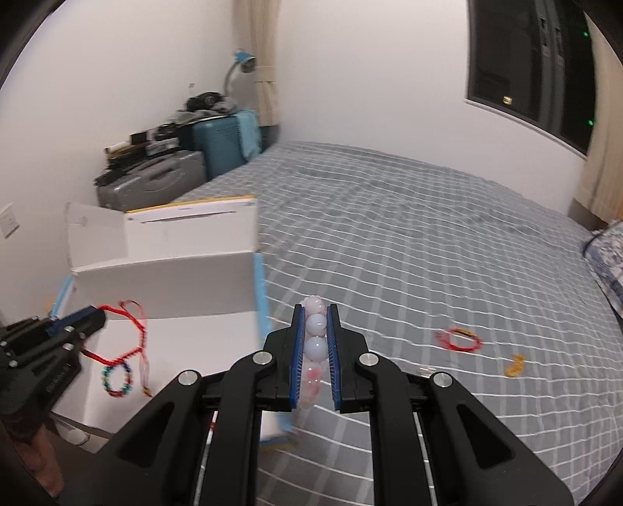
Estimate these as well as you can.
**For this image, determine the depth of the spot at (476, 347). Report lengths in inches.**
about 12.8 in

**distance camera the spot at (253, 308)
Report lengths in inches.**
about 14.8 in

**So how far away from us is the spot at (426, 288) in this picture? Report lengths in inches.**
about 17.9 in

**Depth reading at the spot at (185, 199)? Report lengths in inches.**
about 29.5 in

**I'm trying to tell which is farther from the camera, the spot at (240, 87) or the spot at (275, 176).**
the spot at (240, 87)

